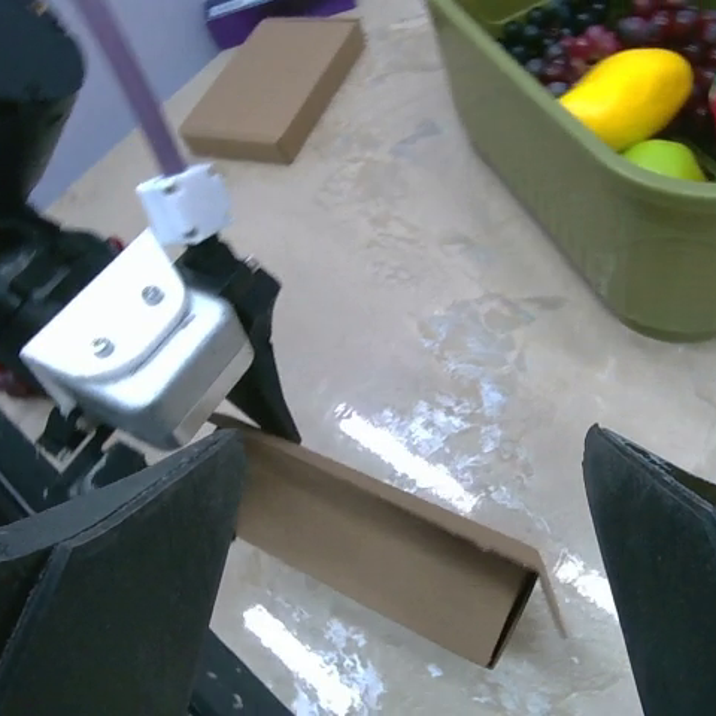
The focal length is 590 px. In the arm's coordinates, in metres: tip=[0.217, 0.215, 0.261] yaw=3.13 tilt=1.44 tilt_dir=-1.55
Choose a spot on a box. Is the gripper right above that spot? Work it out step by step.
Box: pixel (688, 260)
Spot straight below the gripper: (478, 555)
Offset right in the picture ≈ 0.120 m
Offset up in the picture ≈ 0.153 m
Picture right, in the arm's axes = (cos(yaw), sin(yaw)) = (cos(3.13), sin(3.13)) = (-1.000, 0.012)
Picture up, in the arm's axes = (-sin(yaw), cos(yaw)) = (-0.012, -1.000)
Move = offset right × picture right + offset up × picture up = 0.120 × (-1.000, 0.012) + 0.153 × (-0.012, -1.000) = (-0.122, -0.152) m
Goal = tip + move = (0.217, 0.215) + (-0.122, -0.152) = (0.095, 0.063) m
Distance to move = √((-0.122)² + (-0.152)²) = 0.195 m
Lined up (within 0.02 m)? 0.195 ≥ 0.02, so no
